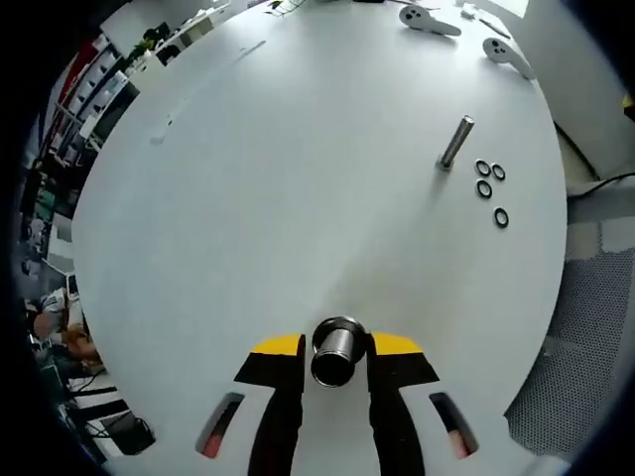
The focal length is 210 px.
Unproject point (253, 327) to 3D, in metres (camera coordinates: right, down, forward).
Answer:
(-0.063, 0.067, 0.147)

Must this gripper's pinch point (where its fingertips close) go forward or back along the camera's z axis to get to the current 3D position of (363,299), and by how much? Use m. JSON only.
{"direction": "forward", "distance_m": 0.019}

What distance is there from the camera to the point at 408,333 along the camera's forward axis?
134 mm

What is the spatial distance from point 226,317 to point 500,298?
0.749 ft

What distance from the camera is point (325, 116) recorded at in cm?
18.3

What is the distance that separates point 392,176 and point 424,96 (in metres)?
0.124

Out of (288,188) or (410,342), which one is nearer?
(410,342)

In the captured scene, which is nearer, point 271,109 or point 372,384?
point 372,384

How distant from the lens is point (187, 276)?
0.163 m

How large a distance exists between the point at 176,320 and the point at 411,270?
0.221 m

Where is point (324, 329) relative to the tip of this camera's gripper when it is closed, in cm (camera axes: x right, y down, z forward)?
(-0.3, 0.5, 0.0)

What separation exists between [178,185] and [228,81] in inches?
7.66

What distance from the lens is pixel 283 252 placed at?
157mm

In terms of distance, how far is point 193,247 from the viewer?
16.9 centimetres

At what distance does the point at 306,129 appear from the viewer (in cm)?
18.2

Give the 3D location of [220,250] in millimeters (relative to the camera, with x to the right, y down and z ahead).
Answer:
(-98, 7, 164)

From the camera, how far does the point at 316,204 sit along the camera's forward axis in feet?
0.534

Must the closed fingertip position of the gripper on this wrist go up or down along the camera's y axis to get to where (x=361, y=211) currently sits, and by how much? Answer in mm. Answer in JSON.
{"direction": "up", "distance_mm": 74}

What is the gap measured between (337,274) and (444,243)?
8.5cm

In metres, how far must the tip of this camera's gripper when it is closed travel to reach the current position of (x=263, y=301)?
0.058

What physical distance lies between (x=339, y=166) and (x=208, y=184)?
133 millimetres

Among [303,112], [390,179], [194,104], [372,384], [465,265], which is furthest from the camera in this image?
[194,104]

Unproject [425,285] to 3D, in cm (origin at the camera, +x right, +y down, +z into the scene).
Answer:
(6.6, 3.1, 14.0)

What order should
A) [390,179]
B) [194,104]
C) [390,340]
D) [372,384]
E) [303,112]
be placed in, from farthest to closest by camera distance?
[194,104] > [303,112] > [390,179] > [390,340] > [372,384]

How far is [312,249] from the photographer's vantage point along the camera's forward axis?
15.5cm

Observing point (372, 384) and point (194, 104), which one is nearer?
point (372, 384)

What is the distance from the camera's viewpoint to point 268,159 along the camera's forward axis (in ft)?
0.585
